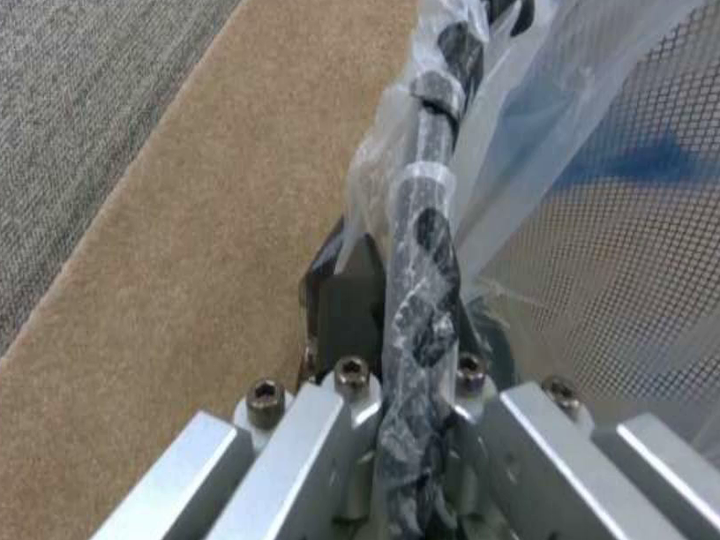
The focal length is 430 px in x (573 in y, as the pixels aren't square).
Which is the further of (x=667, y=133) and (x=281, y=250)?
(x=281, y=250)

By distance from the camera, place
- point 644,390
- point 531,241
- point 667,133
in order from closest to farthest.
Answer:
1. point 667,133
2. point 644,390
3. point 531,241

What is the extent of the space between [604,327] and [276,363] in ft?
0.928

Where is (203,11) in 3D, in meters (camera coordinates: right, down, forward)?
(-0.188, -0.232, 0.507)

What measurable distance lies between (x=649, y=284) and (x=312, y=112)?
0.379m

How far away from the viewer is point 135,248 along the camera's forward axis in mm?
408

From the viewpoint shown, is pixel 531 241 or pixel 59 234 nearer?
pixel 531 241

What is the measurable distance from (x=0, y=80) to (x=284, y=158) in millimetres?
295

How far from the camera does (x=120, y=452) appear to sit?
0.360 metres

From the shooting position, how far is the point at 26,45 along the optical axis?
1.439 feet

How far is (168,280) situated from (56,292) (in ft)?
0.316

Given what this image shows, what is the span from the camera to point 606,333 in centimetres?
23.2

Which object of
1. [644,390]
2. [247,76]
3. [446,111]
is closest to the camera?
[446,111]

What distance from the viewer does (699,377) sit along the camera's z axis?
0.641 feet

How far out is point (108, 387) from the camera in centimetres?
37.0

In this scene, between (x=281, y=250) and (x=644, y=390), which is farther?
(x=281, y=250)

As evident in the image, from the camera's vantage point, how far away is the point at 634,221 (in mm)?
212

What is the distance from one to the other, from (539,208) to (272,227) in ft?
0.937

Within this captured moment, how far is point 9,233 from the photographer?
1.264ft

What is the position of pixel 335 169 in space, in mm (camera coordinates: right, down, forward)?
(-28, -85, 491)

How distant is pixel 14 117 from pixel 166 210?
0.168 meters

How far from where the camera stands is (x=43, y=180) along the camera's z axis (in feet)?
1.333

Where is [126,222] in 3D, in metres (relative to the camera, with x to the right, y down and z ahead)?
(-0.229, -0.035, 0.413)
